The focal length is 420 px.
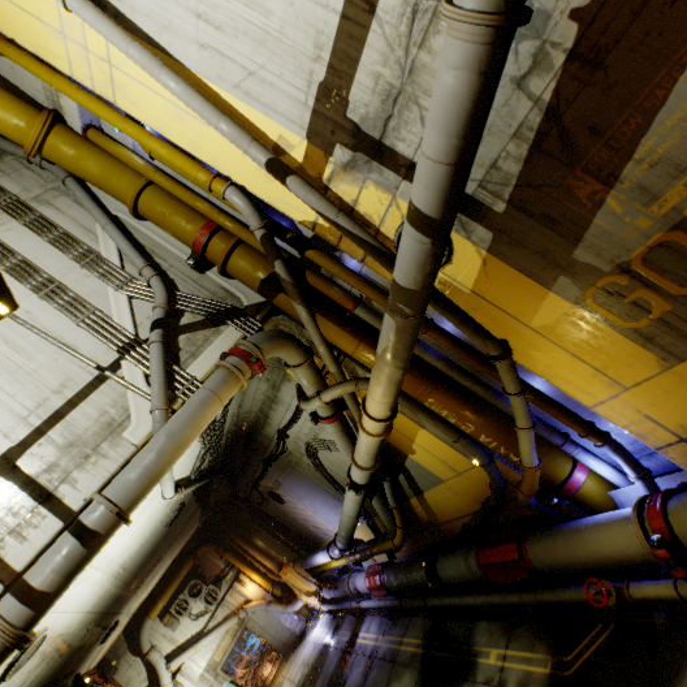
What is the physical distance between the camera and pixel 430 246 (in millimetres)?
4361

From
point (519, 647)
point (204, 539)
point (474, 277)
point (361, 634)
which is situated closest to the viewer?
point (474, 277)

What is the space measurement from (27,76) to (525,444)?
10.9 m

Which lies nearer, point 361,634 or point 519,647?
point 519,647

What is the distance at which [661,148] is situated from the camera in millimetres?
3923

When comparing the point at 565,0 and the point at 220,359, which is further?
the point at 220,359

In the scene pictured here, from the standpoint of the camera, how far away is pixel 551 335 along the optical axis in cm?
584

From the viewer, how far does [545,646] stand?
7.29 meters

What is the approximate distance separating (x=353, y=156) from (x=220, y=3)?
7.81 ft

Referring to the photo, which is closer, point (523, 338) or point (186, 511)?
point (523, 338)

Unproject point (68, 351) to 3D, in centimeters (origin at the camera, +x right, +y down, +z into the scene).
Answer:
(-449, 13, 657)

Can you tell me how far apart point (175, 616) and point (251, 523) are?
5.24 m

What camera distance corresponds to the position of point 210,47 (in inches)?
207

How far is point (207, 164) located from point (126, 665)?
72.1ft

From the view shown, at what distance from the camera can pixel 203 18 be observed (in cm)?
503

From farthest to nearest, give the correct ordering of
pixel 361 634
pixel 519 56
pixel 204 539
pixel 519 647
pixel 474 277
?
pixel 204 539 > pixel 361 634 > pixel 519 647 > pixel 474 277 > pixel 519 56

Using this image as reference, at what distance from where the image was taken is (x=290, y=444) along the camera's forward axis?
12843 mm

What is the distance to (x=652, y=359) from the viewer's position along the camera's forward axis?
540 cm

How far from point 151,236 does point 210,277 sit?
1.52 metres

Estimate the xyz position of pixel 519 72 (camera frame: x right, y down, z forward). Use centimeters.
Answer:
(168, -261, 399)

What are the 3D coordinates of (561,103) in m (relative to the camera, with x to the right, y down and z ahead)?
(2.08, -2.31, 4.02)

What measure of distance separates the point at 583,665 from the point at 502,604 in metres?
2.12

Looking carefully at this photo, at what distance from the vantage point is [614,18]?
11.4ft
